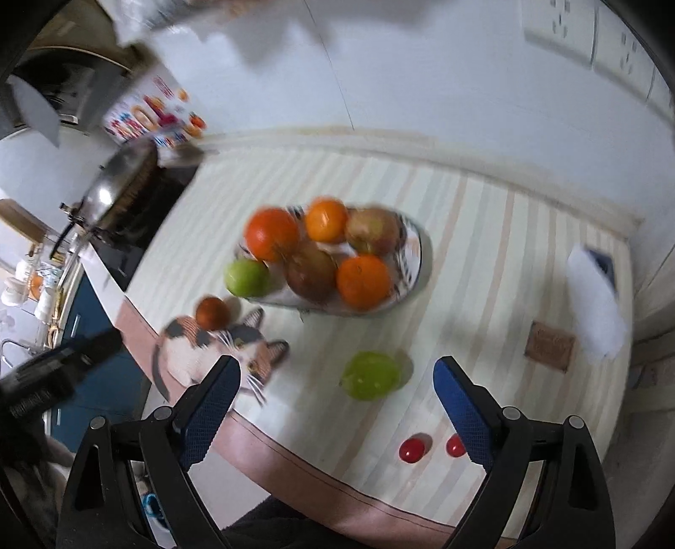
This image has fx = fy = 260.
1. Someone behind the camera is looking at the orange at (x=364, y=281). Which way should they turn their head to see the small brown card at (x=549, y=346), right or left?
Options: right | left
right
2. If the green fruit at (x=371, y=376) is to end up where the small brown card at (x=549, y=346) is now, must it go right or left in the camera view?
Options: right | left
right
